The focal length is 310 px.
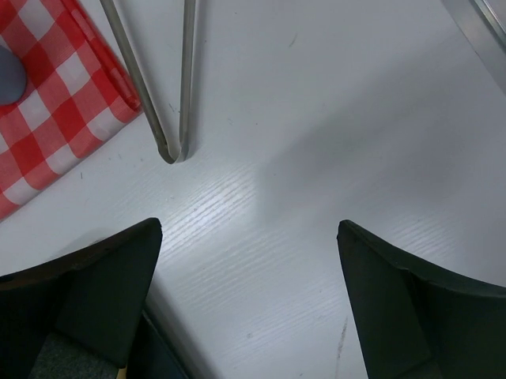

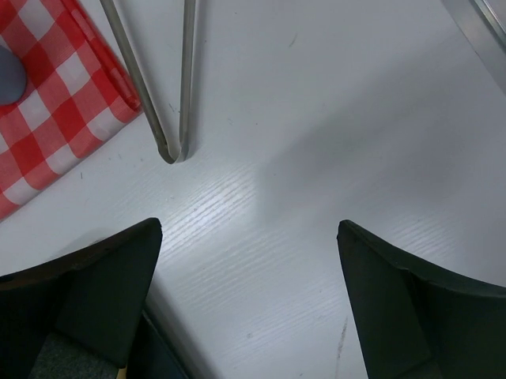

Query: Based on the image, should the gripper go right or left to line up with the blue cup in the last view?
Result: left
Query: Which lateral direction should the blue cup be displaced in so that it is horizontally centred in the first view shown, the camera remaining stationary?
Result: right
